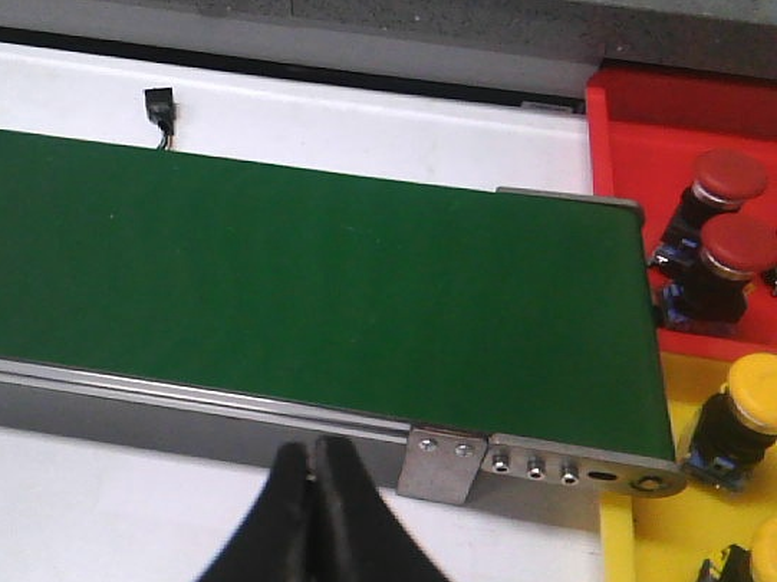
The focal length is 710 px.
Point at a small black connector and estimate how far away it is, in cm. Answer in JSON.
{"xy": [160, 99], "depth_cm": 52.2}
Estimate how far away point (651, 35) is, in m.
0.46
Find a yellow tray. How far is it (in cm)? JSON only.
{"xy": [657, 541], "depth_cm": 33.7}
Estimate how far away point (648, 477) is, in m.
0.29
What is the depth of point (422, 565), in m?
0.08
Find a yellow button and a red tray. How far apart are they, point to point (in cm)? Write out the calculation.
Yellow button: pixel (753, 372), depth ~ 31.0 cm
Red tray: pixel (654, 118), depth ~ 51.8 cm
Difference in the image plane ~ 17.4 cm
Depth difference = 51.8 - 31.0 = 20.8 cm
Total distance = sqrt(difference in the image plane**2 + depth difference**2) = sqrt(17.4**2 + 20.8**2) = 27.1 cm
